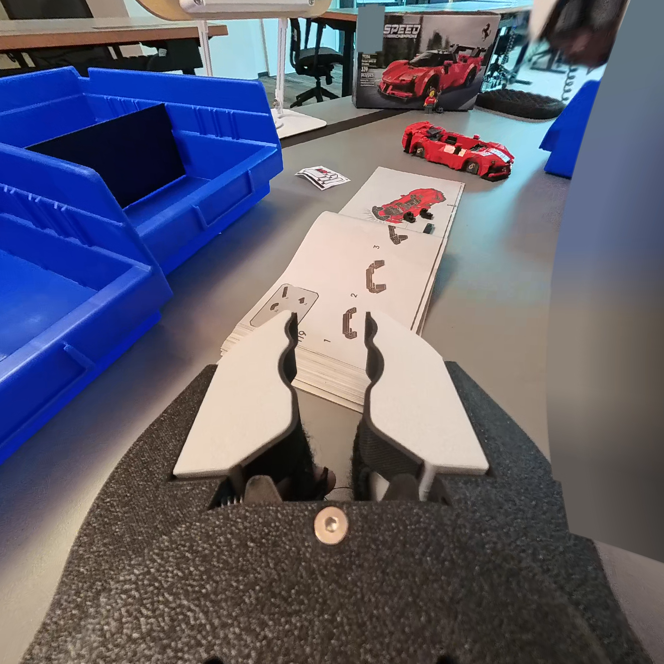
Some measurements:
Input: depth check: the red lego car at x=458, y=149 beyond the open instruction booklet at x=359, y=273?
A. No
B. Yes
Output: B
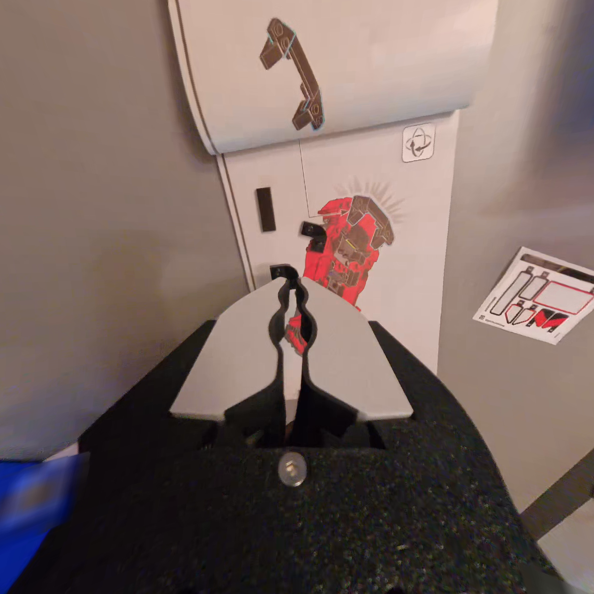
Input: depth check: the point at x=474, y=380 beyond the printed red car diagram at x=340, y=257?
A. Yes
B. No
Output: A
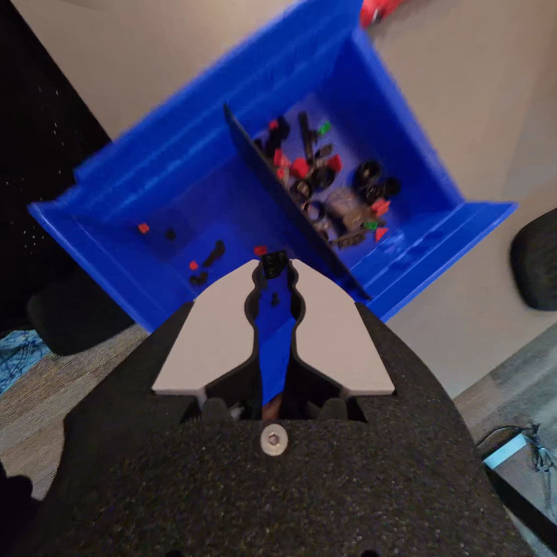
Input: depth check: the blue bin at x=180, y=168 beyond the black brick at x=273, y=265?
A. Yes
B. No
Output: A
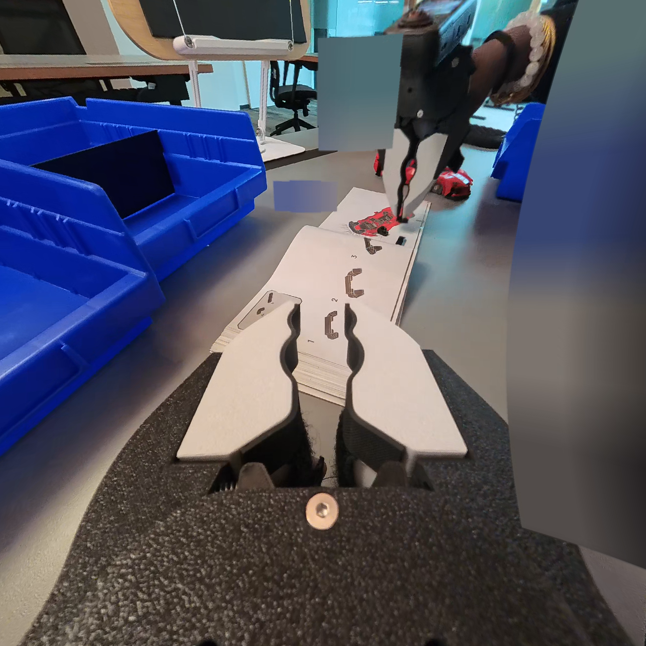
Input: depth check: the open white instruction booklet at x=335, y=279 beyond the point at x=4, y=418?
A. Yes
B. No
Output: A
